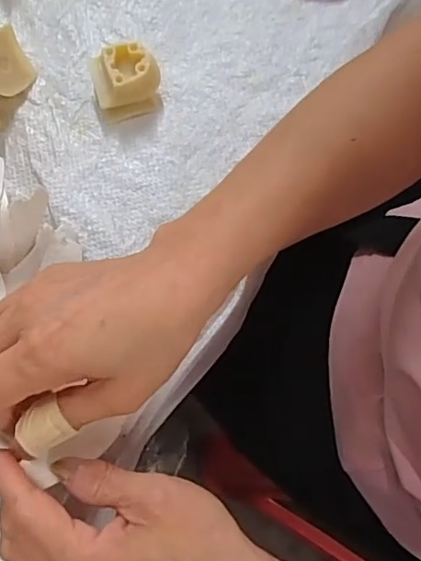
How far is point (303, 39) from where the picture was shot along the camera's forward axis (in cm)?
40.9

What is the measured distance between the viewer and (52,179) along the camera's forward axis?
355mm

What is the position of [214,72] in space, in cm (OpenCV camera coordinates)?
(0.2, -15.1, 39.7)

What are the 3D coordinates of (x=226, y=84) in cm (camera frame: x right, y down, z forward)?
(1.1, -14.0, 39.3)

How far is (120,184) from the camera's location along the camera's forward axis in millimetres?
360

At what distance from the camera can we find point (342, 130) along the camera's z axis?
0.270 m

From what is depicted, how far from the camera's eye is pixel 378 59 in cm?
28.4

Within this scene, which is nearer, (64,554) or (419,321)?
(64,554)

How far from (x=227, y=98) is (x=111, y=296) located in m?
0.214

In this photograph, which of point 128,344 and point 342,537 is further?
point 342,537

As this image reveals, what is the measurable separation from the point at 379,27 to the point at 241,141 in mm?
146

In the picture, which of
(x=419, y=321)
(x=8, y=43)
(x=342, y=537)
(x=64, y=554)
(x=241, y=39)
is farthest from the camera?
(x=342, y=537)

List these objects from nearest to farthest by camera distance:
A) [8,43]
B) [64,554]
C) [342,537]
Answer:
[64,554] → [8,43] → [342,537]

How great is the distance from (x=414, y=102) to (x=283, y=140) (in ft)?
0.209

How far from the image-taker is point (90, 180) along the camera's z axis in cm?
35.9

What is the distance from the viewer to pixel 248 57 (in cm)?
40.1

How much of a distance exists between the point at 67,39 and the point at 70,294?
0.251 metres

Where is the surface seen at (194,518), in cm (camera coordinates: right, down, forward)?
(-0.7, 10.5, 23.6)

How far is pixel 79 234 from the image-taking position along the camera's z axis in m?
0.341

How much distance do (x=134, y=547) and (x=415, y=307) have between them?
0.208 m

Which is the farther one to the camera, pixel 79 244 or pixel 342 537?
pixel 342 537

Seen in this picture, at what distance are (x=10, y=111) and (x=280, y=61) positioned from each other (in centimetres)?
19.7

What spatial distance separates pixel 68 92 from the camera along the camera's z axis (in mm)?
383
